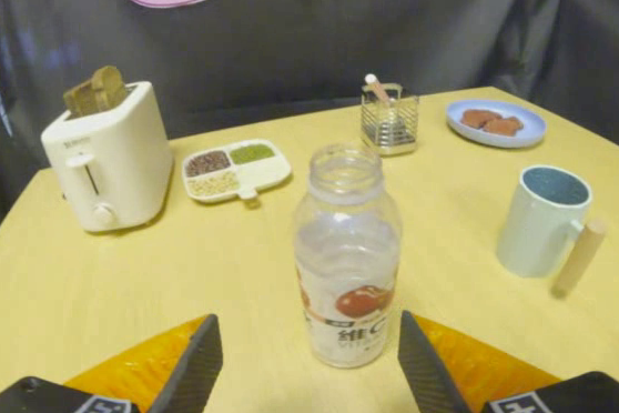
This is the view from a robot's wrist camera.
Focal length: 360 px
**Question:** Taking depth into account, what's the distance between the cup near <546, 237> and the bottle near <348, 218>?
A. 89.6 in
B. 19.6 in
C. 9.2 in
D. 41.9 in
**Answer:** C

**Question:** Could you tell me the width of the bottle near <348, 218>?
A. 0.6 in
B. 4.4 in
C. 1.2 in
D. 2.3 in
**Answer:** D

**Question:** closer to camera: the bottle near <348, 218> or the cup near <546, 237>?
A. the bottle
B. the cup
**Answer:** A

